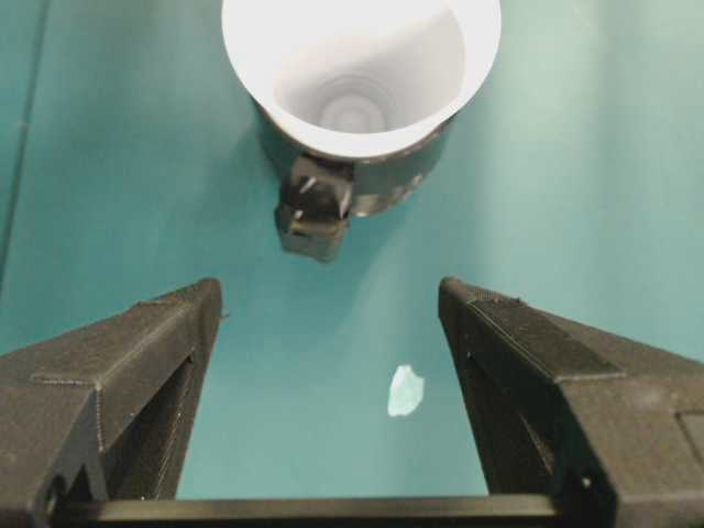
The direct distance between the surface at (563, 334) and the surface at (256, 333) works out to 15.3 cm.
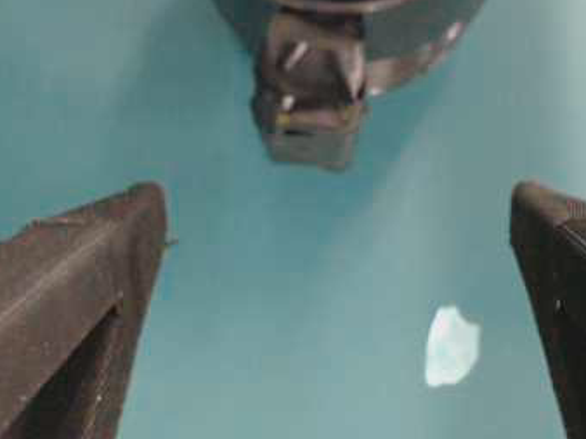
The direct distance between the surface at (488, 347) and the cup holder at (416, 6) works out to 8.8 cm.
